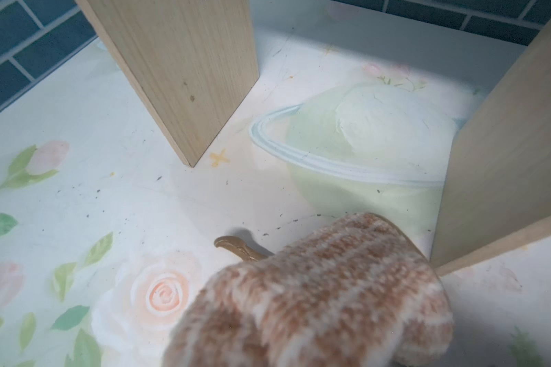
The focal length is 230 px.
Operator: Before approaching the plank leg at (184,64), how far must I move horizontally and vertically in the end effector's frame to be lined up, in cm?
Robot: left 8.7, up 9.8
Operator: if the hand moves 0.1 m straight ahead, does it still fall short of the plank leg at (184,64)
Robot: yes
